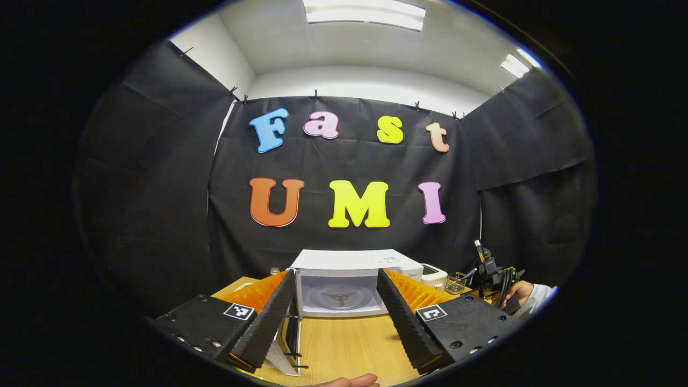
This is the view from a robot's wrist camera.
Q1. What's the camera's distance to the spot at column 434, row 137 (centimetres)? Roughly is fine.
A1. Along the camera's viewing axis, the spot at column 434, row 137 is 103 centimetres out.

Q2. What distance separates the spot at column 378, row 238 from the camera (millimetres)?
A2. The spot at column 378, row 238 appears at a camera distance of 871 millimetres.

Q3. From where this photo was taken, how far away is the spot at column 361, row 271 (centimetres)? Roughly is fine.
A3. The spot at column 361, row 271 is at a depth of 43 centimetres.

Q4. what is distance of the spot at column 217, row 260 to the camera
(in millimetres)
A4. The spot at column 217, row 260 is at a depth of 702 millimetres.

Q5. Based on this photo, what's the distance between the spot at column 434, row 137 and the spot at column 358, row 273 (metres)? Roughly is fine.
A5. Taking depth into account, the spot at column 434, row 137 and the spot at column 358, row 273 are 1.12 metres apart.

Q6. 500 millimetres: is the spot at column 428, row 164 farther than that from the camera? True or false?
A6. true

